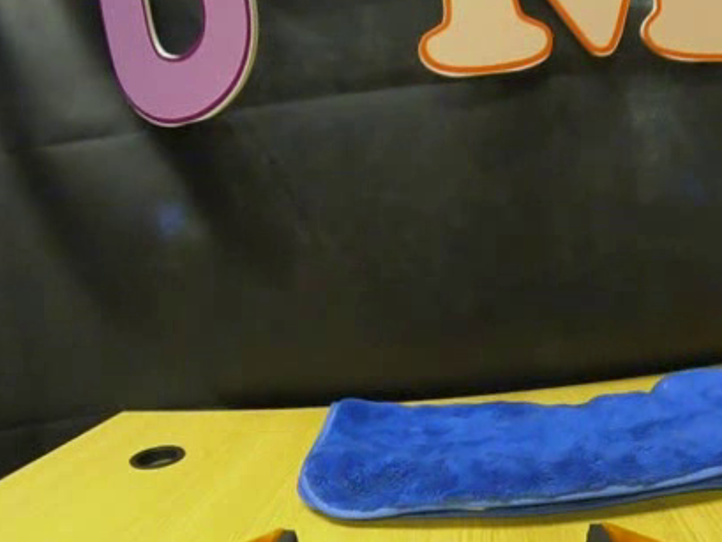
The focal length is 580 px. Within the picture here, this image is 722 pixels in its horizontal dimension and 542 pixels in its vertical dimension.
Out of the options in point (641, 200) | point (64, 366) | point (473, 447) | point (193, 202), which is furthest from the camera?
point (64, 366)

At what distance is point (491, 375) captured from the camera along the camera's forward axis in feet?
1.80

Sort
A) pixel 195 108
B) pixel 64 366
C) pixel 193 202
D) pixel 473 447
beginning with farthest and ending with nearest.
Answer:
pixel 64 366
pixel 193 202
pixel 195 108
pixel 473 447

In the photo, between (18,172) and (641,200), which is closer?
(641,200)

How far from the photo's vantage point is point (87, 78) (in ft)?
1.88

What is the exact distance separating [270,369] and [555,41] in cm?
46.3

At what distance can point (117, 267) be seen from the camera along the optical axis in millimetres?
603

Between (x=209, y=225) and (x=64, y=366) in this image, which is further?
(x=64, y=366)

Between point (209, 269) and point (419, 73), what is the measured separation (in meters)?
0.30

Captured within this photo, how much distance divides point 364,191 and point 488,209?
0.375 feet

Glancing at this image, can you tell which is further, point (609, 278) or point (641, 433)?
point (609, 278)

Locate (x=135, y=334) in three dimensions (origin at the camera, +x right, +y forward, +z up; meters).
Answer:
(-0.261, 0.616, -0.079)

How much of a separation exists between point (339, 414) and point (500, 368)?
0.612 feet

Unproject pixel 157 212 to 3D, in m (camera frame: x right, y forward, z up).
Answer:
(-0.219, 0.584, 0.071)

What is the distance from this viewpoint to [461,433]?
0.38 metres

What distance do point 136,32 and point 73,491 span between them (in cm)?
50.3

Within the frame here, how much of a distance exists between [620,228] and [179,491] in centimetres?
46.0

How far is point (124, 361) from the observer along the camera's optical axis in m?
0.62

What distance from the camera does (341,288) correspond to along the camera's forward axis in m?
0.56

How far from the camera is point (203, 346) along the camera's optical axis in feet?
1.99

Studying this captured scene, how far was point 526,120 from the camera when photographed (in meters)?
0.47

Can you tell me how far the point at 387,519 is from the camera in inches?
12.98

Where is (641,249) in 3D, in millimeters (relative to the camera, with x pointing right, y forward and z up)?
(256, 481, 24)
